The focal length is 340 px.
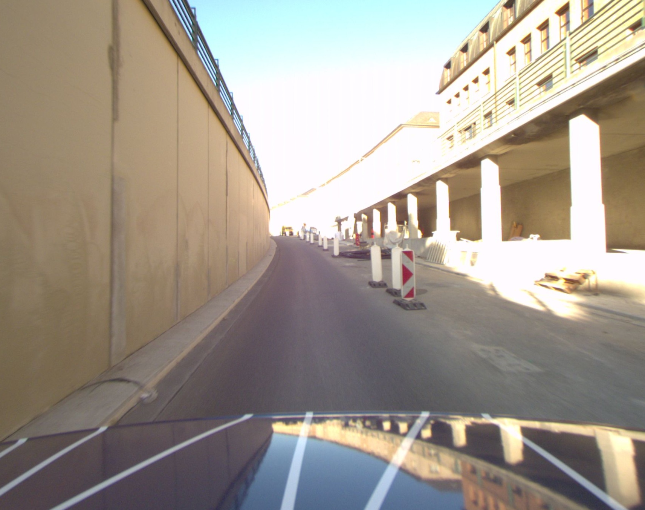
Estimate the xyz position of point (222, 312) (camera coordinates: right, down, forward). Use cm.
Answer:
(-220, 123, 739)

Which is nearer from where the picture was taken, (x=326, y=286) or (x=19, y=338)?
(x=19, y=338)

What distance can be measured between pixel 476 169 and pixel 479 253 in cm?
394

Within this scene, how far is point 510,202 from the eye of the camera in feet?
62.2

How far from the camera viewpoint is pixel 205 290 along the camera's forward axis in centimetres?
764

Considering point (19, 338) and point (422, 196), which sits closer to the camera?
point (19, 338)

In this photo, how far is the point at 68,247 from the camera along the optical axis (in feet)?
10.3

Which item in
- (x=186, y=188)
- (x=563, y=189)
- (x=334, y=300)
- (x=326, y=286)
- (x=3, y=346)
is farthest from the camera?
(x=563, y=189)

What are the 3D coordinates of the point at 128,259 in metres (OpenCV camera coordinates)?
(-2.47, 0.05, 4.26)

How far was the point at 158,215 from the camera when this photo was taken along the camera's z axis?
507 cm

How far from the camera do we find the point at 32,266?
2744mm

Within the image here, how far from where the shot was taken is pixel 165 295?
539 cm

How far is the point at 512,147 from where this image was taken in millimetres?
10958

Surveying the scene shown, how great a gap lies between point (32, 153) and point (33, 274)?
1.00m

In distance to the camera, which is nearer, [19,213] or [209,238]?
[19,213]

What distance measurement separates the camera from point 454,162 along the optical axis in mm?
13953

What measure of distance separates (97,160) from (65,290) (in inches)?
55.4

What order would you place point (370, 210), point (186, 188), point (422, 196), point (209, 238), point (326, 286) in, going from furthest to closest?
point (370, 210) > point (422, 196) > point (326, 286) > point (209, 238) > point (186, 188)

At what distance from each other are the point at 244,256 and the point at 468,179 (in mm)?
11551

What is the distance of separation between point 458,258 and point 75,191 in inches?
551

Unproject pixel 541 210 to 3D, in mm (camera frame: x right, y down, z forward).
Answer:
(10345, -2143, 16679)

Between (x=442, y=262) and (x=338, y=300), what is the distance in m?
8.30

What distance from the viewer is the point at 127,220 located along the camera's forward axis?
4174mm
